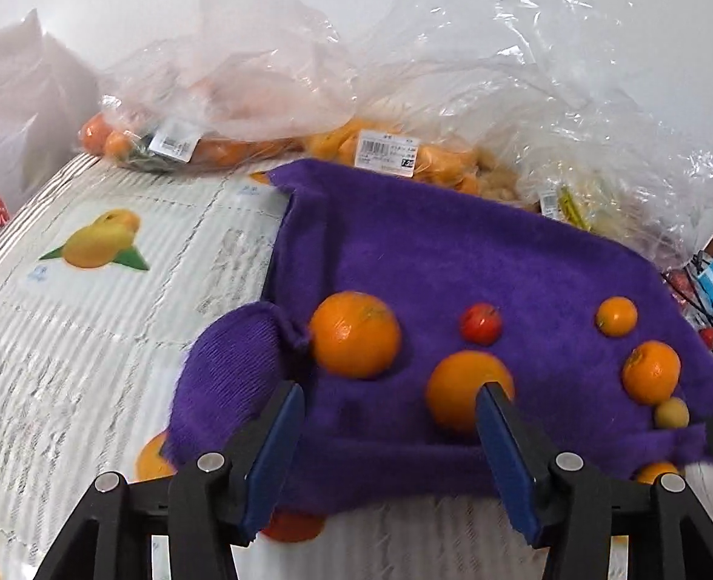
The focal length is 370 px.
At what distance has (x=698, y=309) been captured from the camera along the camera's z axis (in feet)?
0.893

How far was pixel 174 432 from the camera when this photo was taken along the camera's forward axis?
0.412 feet

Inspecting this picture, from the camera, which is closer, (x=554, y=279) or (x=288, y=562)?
(x=288, y=562)

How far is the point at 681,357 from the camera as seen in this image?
0.214m

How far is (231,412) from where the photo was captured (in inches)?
4.55

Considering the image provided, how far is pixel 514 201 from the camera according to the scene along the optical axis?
306 millimetres

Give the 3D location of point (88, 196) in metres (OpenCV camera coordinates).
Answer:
(-0.219, -0.075, 0.237)

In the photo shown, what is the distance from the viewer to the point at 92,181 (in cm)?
25.2

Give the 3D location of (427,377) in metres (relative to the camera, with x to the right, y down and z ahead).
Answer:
(0.036, 0.045, 0.185)

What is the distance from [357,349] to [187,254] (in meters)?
0.130

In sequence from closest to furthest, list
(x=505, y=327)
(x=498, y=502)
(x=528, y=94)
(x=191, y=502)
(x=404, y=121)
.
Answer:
(x=191, y=502) < (x=498, y=502) < (x=505, y=327) < (x=528, y=94) < (x=404, y=121)

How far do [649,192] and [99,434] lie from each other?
430 mm

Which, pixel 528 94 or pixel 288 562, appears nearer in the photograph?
pixel 288 562

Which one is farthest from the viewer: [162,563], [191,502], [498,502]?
[498,502]

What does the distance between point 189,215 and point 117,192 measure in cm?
7.8

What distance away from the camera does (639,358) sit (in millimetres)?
189

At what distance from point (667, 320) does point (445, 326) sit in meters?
0.219

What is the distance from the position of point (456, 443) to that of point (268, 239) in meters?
0.169

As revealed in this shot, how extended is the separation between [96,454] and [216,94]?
24.0 centimetres

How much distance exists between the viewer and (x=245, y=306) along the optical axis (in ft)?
0.472

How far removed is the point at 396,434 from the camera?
0.159m

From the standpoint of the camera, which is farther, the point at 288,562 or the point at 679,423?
the point at 679,423

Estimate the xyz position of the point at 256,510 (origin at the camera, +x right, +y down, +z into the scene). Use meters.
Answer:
(-0.022, 0.046, 0.066)
